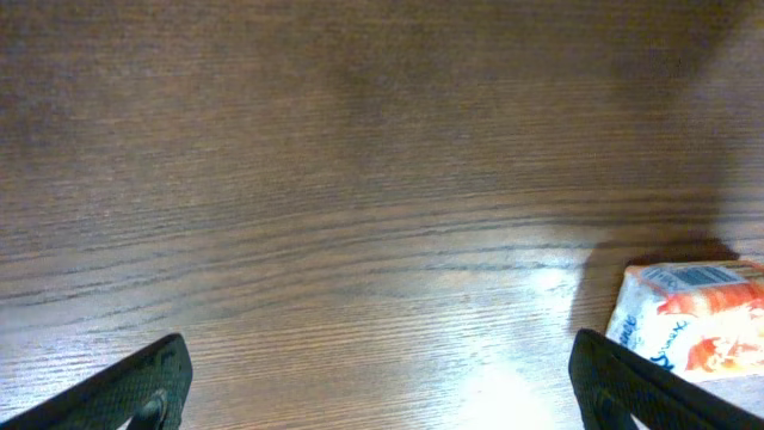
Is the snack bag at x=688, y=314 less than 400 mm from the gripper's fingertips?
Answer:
yes
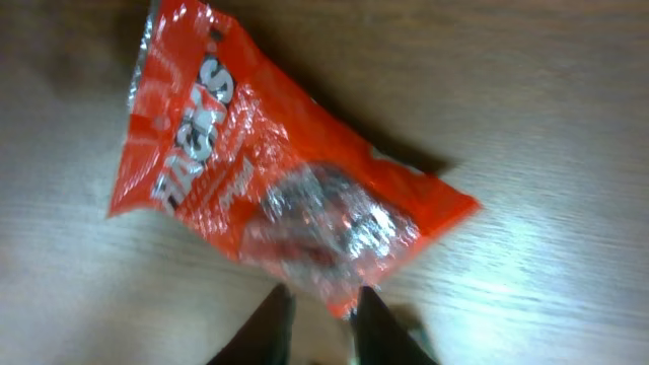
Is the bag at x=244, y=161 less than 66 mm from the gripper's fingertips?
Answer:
no
